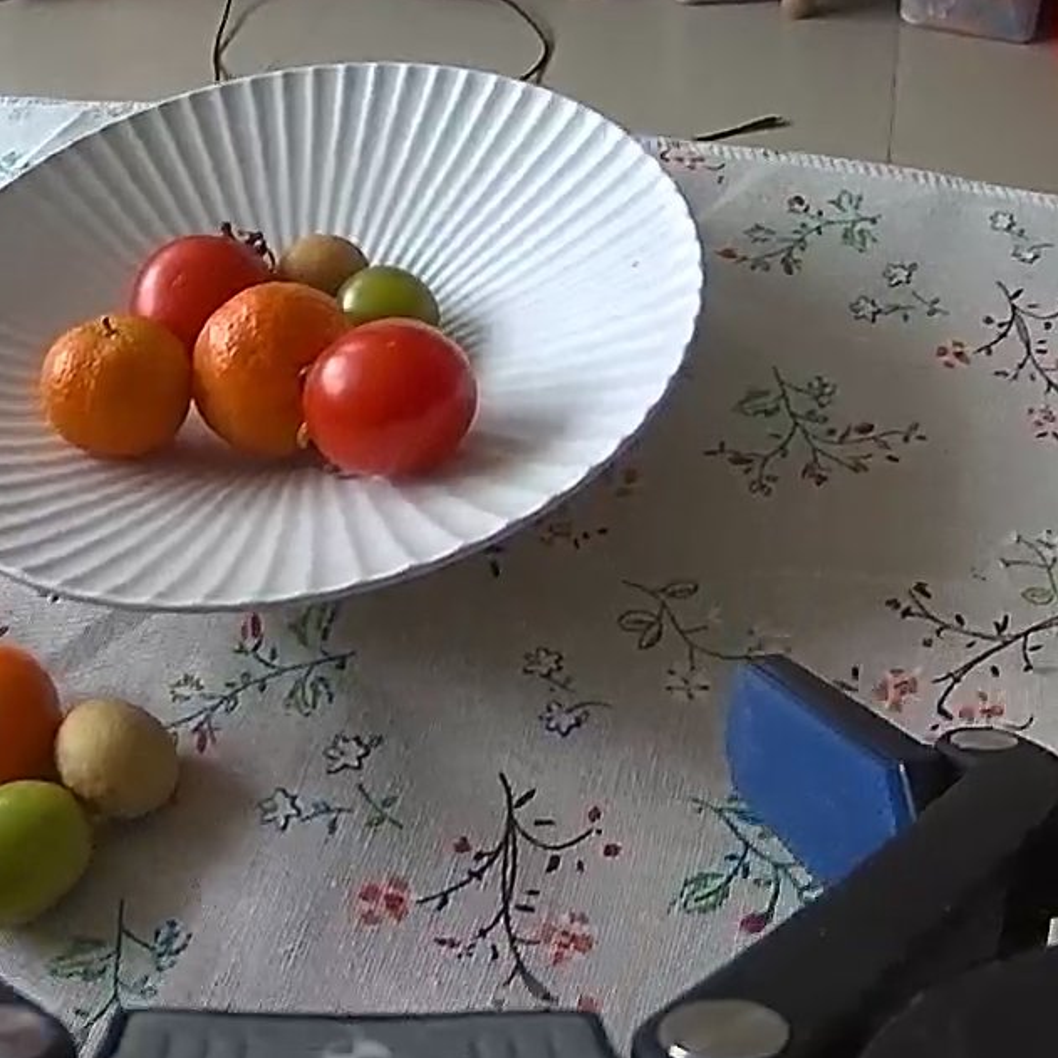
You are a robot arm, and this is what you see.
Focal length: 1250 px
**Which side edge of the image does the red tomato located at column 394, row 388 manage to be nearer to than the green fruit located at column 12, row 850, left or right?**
Right

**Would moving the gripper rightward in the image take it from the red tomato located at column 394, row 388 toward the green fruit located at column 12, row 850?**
No

